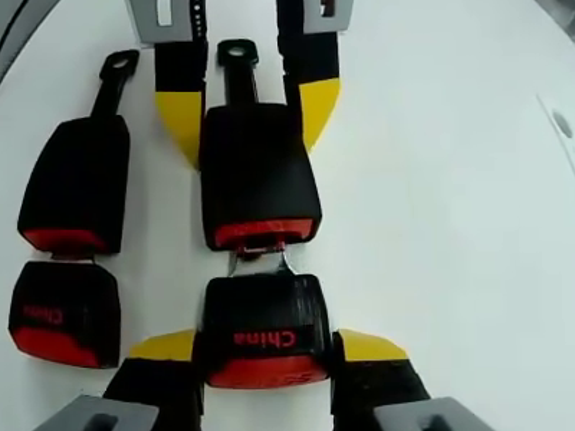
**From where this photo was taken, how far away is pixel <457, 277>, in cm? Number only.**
16.7

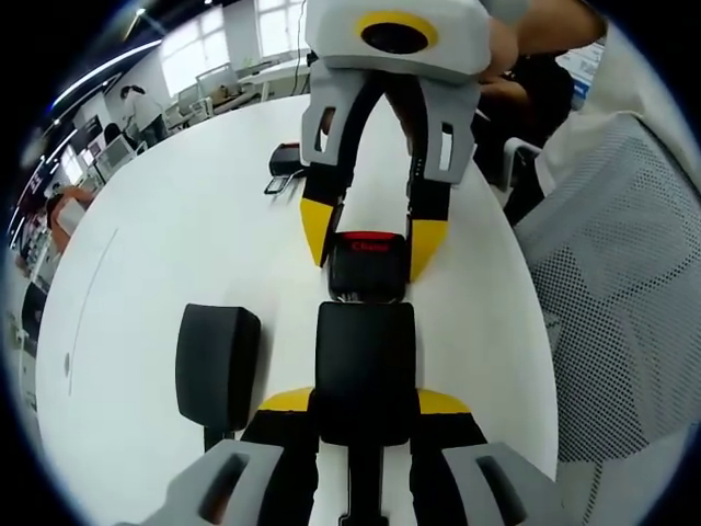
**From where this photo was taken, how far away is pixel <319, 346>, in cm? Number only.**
10.7

